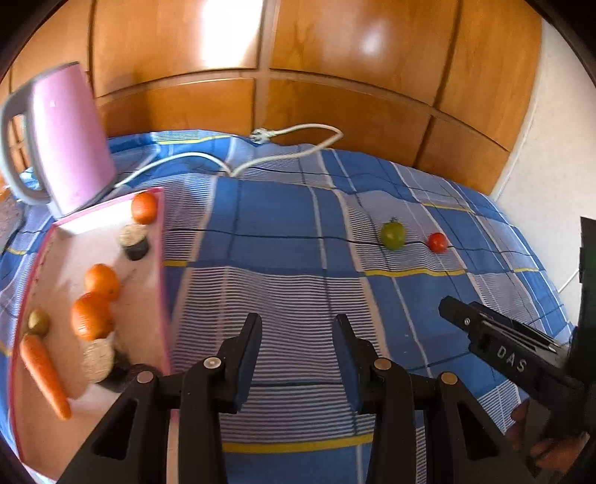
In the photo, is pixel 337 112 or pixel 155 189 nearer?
pixel 155 189

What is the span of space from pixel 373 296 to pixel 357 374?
0.147m

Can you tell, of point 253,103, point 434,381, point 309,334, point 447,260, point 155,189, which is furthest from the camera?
point 253,103

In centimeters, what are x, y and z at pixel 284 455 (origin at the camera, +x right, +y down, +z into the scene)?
(-0.7, 12.7, 10.7)

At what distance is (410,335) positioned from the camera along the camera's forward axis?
183 mm

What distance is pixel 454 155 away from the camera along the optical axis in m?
0.453

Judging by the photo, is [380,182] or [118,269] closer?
[118,269]

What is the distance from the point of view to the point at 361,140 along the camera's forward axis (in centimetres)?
43.1

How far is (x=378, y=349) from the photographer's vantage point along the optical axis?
17.1 cm

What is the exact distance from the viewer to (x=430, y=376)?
153 millimetres

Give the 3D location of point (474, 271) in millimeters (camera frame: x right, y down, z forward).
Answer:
(259, 17, 258)

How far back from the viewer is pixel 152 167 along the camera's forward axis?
31.4 cm

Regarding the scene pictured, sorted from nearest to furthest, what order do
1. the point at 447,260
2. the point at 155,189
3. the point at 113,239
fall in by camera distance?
the point at 113,239, the point at 155,189, the point at 447,260

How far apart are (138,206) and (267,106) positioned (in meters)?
0.308

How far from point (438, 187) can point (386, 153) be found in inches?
5.66

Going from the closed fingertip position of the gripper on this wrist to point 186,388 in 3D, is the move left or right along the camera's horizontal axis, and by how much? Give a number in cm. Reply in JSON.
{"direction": "left", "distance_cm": 3.6}

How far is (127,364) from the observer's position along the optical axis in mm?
118

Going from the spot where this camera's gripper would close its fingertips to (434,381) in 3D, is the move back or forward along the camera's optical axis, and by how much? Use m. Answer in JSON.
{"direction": "back", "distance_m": 0.064}

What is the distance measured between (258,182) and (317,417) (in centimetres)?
27.3

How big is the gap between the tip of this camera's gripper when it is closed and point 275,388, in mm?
57

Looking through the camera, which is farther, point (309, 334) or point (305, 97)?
point (305, 97)

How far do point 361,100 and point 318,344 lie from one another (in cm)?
44.5

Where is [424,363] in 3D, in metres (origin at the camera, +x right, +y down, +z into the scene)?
(0.112, 0.091, 0.162)

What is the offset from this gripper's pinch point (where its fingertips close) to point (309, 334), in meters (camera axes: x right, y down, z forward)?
(0.011, 0.025, 0.045)

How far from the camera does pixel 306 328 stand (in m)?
0.179

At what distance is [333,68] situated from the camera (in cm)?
31.2

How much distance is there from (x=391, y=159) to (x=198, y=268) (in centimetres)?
47.8
